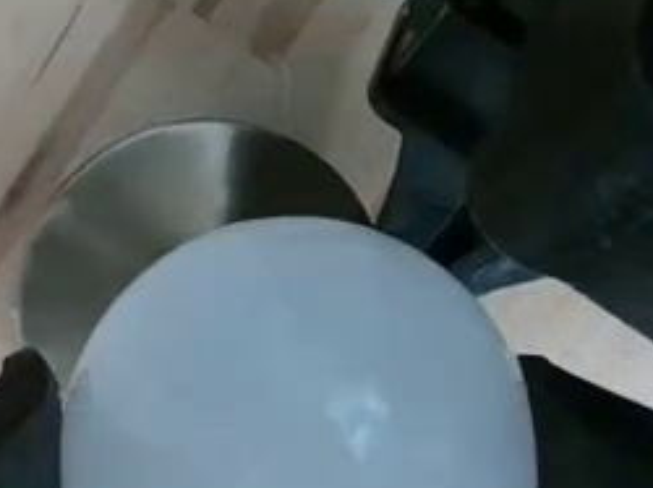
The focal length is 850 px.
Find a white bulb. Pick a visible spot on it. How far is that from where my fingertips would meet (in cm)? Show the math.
Where the fingertips would meet: at (286, 395), depth: about 10.9 cm
White bulb: at (301, 444), depth: about 9.1 cm
Forward = object depth - fingertip depth = 9.1 - 10.9 = -1.8 cm
Right of the fingertips: about 0.0 cm
Down from the fingertips: about 0.2 cm
Total distance = sqrt(forward^2 + right^2 + down^2) = sqrt((-1.8)^2 + 0.0^2 + 0.2^2) = 1.8 cm
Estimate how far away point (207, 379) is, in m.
0.10
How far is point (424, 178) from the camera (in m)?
0.17
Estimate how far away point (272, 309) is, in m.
0.10
